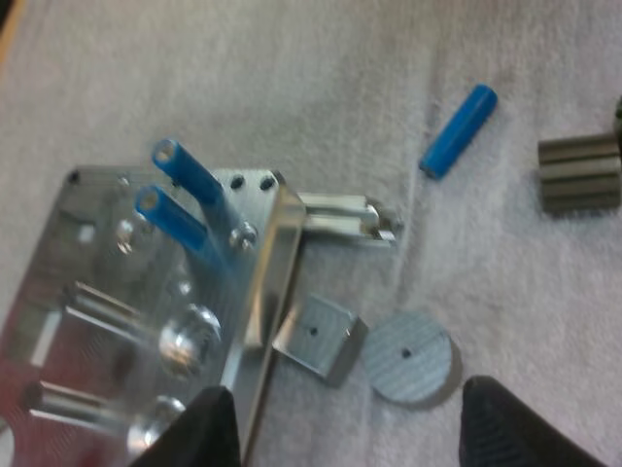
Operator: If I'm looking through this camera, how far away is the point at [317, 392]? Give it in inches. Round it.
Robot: Close to 14 in.
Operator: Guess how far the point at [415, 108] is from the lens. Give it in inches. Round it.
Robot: Estimated at 16 in.
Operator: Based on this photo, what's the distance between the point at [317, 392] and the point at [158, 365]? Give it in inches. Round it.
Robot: Approximately 4 in.
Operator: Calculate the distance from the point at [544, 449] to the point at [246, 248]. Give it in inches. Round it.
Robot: It's about 11 in.
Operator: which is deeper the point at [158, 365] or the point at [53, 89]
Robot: I'd go with the point at [53, 89].
